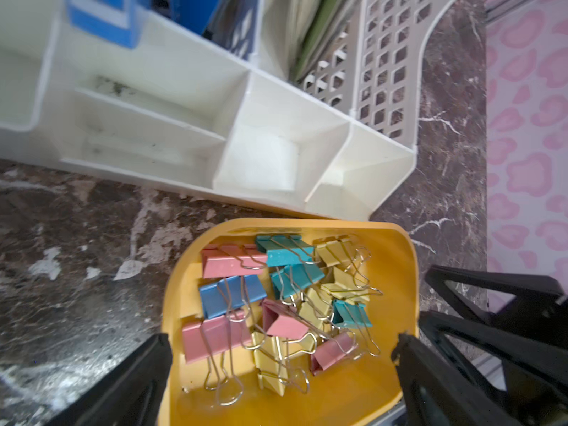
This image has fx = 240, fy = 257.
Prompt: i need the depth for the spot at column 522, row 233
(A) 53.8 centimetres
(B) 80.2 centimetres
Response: A

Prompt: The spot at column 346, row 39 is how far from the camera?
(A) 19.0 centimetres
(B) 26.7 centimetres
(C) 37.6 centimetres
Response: A

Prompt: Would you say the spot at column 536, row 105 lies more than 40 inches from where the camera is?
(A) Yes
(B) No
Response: B

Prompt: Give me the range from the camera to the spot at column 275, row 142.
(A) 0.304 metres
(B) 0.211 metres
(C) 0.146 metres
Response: B

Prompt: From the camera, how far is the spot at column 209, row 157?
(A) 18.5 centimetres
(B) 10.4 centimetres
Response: A

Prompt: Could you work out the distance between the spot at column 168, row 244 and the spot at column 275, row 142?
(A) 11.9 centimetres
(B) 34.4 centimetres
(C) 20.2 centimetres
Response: A

